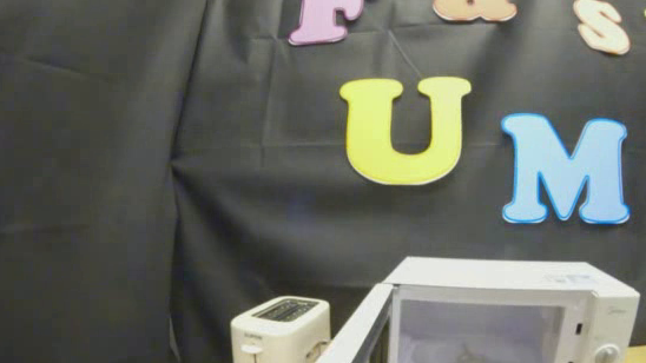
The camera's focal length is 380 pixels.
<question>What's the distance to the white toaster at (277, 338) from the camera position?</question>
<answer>61.1 cm</answer>
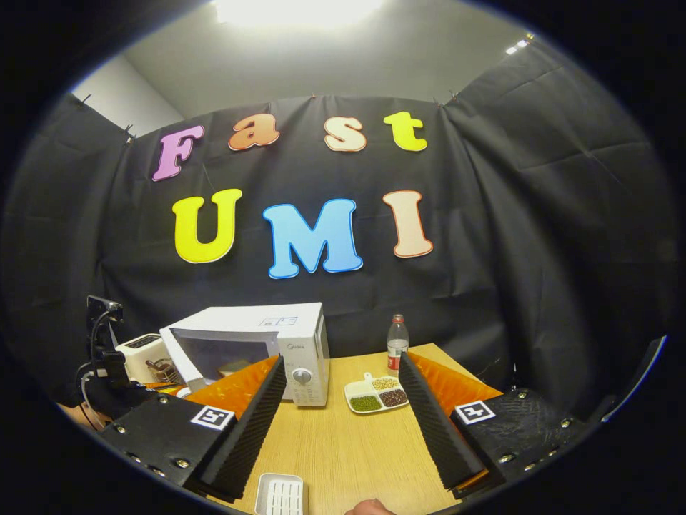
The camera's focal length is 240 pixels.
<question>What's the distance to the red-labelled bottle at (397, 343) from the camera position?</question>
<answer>56.5 cm</answer>
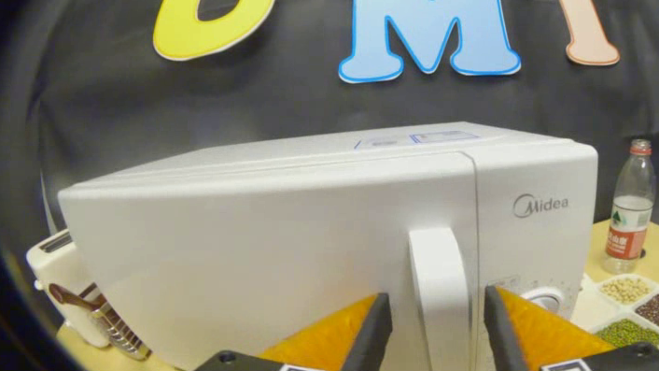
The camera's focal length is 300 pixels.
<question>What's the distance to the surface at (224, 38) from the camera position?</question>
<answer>50.1 cm</answer>
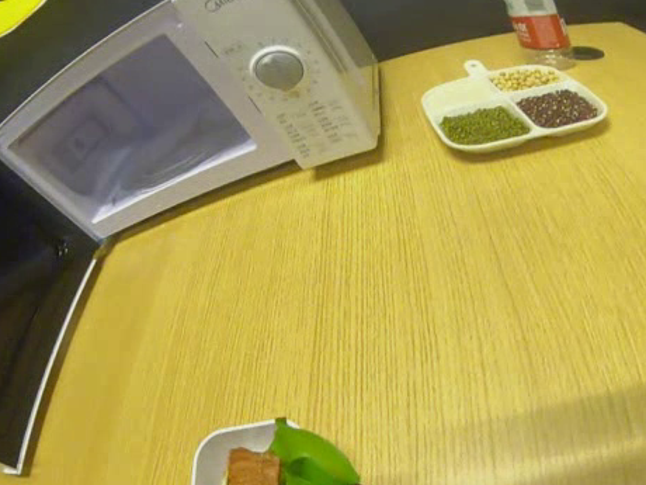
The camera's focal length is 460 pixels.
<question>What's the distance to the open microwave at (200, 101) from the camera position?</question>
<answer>44.1 cm</answer>
